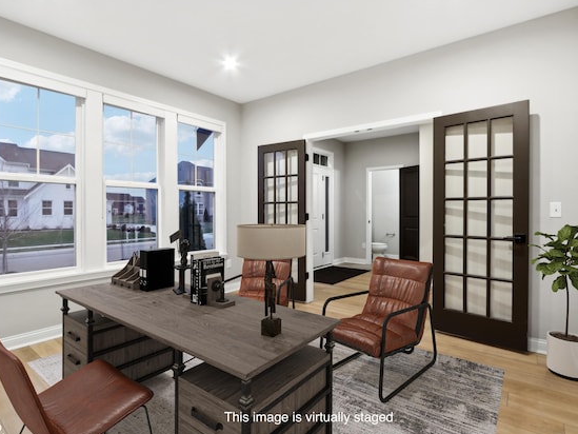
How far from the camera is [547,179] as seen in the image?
2.69m

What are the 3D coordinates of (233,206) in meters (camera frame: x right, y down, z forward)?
(-0.85, -0.16, 5.08)

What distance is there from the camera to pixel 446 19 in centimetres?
282

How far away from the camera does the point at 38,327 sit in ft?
10.7

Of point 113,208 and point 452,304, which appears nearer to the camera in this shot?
point 452,304

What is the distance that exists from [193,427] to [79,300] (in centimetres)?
114

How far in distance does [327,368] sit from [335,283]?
13.2 ft

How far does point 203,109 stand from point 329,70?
1.88 m

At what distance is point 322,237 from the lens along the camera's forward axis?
6.98 metres

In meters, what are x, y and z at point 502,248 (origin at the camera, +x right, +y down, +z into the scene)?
(1.97, 0.29, 2.87)

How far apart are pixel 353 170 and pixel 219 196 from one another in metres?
3.67

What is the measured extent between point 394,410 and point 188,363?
164cm

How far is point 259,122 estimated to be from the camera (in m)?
4.95

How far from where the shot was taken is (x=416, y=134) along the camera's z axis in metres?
6.44

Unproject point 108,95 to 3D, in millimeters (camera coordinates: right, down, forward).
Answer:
(-1979, -1345, 3719)

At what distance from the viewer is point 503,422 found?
6.05ft

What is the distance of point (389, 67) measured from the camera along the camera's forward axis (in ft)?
11.9

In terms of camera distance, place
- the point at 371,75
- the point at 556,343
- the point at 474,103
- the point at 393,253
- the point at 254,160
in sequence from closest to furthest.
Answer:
the point at 556,343 < the point at 474,103 < the point at 371,75 < the point at 254,160 < the point at 393,253

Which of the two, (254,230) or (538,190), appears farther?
(538,190)

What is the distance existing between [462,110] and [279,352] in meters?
2.99

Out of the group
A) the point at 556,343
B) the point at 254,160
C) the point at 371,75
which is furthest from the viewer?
the point at 254,160

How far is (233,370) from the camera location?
120 cm

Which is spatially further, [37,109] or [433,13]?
[37,109]
